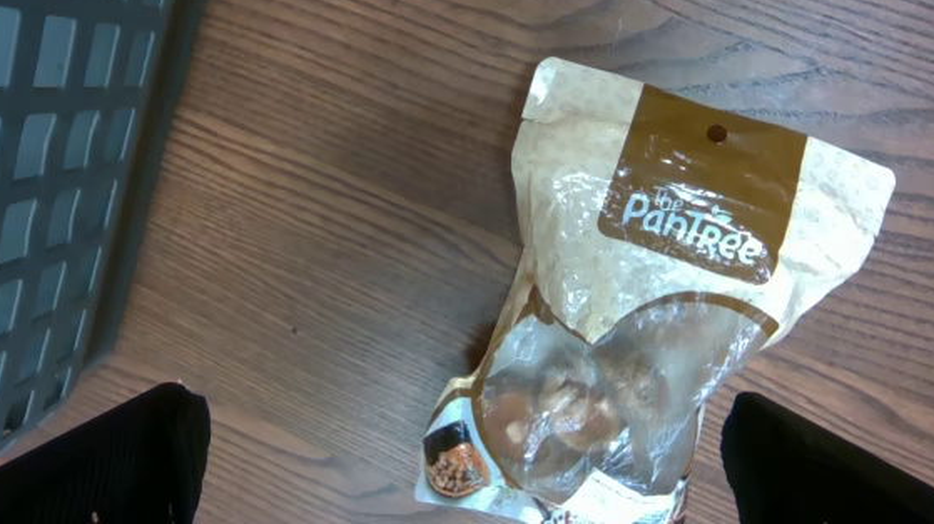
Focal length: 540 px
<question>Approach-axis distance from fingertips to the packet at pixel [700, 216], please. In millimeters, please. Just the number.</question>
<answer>121</answer>
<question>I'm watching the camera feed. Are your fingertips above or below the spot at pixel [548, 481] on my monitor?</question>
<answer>above</answer>
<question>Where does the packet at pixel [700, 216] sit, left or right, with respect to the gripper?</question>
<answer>right</answer>
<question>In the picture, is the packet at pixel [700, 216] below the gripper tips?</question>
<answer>no</answer>
